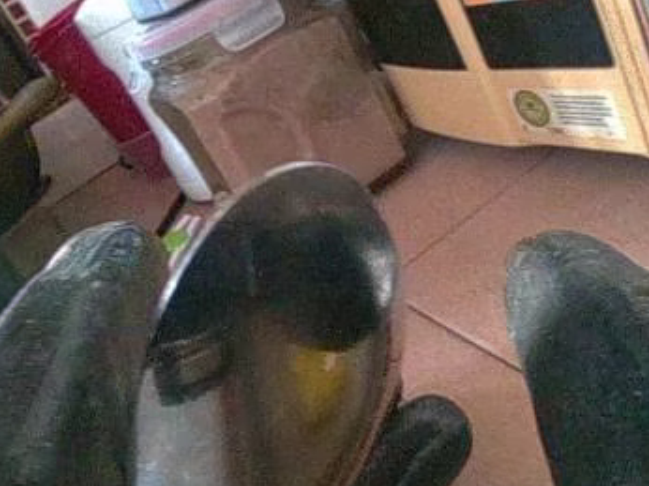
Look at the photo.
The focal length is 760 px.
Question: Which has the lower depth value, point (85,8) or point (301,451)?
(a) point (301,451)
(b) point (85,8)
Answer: (a)

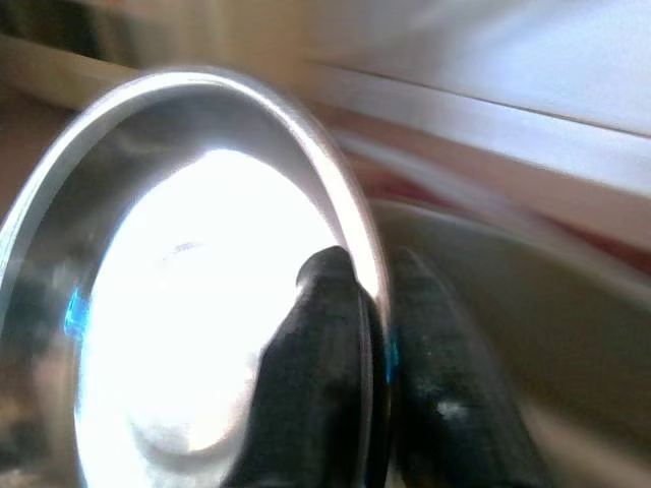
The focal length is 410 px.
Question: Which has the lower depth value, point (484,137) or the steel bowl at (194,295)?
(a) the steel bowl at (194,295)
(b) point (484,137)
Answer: (a)

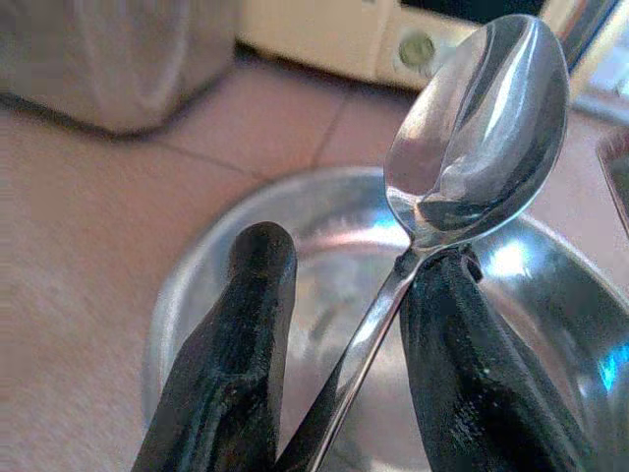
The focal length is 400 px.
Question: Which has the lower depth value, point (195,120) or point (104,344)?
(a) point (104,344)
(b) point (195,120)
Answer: (a)

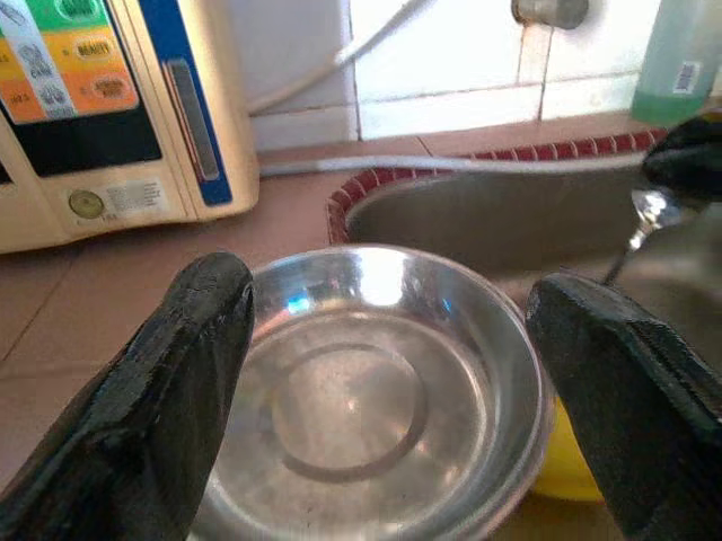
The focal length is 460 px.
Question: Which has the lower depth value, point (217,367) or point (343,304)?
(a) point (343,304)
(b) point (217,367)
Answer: (b)

